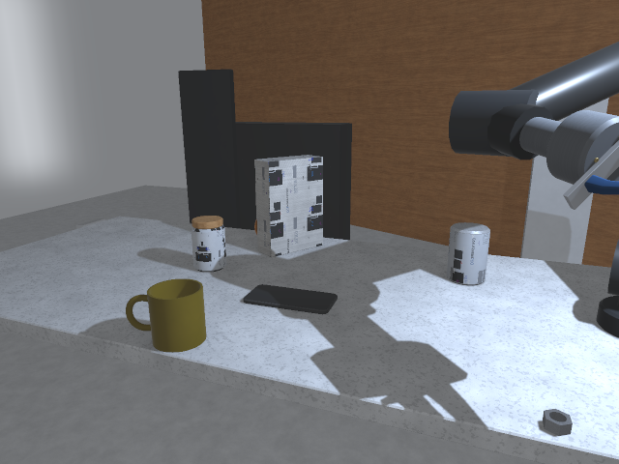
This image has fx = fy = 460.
Find the distance between the phone near (x=291, y=299) and the camera.
[a] 81.9 cm
[b] 162.5 cm
[c] 322.4 cm
[a] 81.9 cm
nearer the camera? the can near (x=468, y=253) or the nut near (x=557, y=421)
[a] the nut
[b] the can
[a] the nut
In this picture, how far from the camera is the surface at (x=598, y=109)?
[a] 203.8 cm
[b] 426.7 cm
[a] 203.8 cm
Tell me if the surface at (x=297, y=134) is farther away than the surface at (x=298, y=395).
[a] No
[b] Yes
[b] Yes
What's the depth of the mug near (x=173, y=315) in this frame?
[a] 115.1 cm
[b] 64.5 cm
[c] 205.2 cm
[b] 64.5 cm
